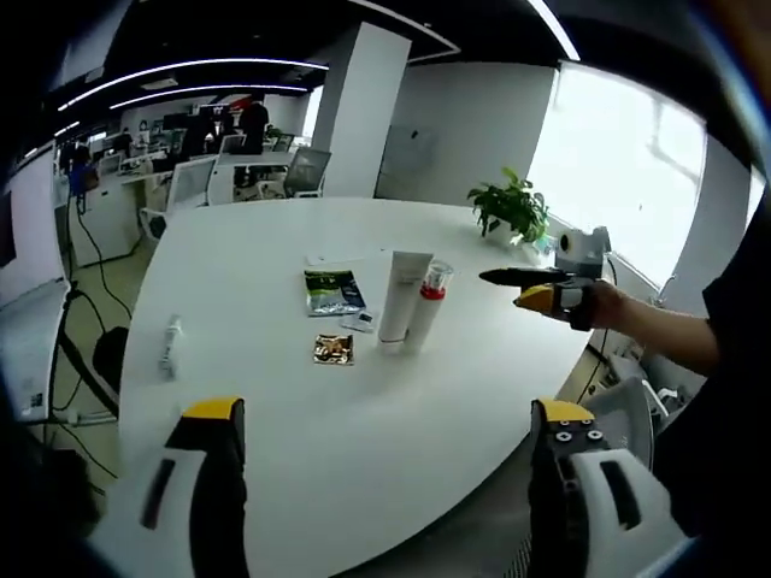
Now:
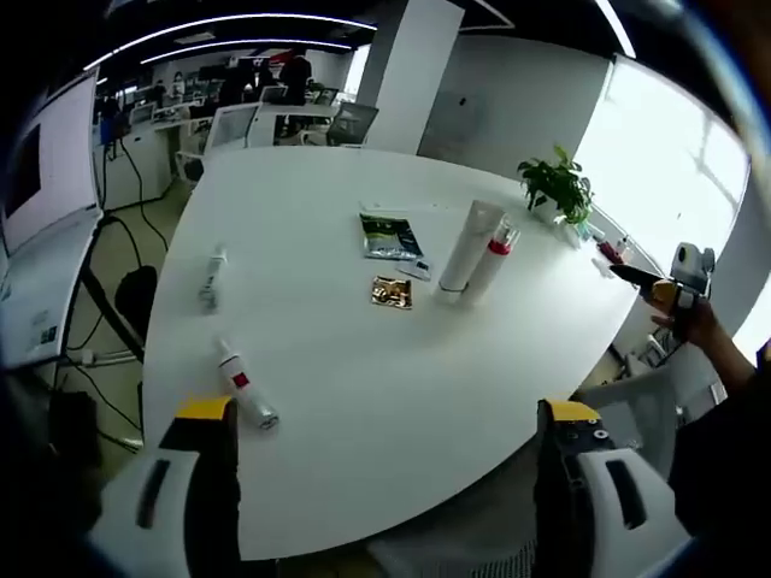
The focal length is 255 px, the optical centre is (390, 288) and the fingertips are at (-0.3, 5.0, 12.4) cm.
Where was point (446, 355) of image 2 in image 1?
[390, 406]
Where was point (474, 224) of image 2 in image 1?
[398, 276]
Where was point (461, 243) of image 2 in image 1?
[391, 296]
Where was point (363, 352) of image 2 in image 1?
[307, 411]
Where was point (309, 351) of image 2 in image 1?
[258, 413]
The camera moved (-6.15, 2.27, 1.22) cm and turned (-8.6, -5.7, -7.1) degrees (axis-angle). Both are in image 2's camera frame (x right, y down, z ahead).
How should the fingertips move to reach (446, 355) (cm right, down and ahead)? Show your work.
In image 1: (390, 406)
Lens distortion: too large to triangulate
Depth ≈ 34.7 cm
Right of the camera ≈ 8.0 cm
Down from the camera ≈ 9.5 cm
From the fingertips = (right, down, depth) - fingertips = (8.0, 9.5, 34.7) - (-0.3, 5.0, 12.4) = (8.3, 4.5, 22.3) cm
Between the fingers? no
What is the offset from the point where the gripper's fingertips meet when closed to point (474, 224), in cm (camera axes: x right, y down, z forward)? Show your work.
In image 1: (398, 276)
Lens distortion: too large to triangulate
Depth ≈ 31.9 cm
Right of the camera ≈ 11.2 cm
Down from the camera ≈ -8.6 cm
From the fingertips = (right, down, depth) - fingertips = (11.2, -8.6, 31.9) - (-0.3, 5.0, 12.4) = (11.5, -13.6, 19.5) cm
Between the fingers? no
